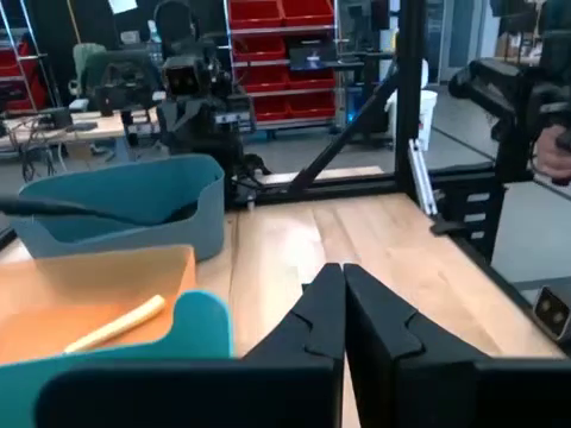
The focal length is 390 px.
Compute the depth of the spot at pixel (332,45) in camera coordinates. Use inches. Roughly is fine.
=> 159 inches
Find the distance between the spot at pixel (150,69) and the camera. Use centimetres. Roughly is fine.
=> 310 centimetres
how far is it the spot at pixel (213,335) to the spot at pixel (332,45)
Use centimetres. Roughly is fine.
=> 421 centimetres
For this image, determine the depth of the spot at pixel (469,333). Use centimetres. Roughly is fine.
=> 40 centimetres
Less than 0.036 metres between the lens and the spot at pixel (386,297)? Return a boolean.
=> False
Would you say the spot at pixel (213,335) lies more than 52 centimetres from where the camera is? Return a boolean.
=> False
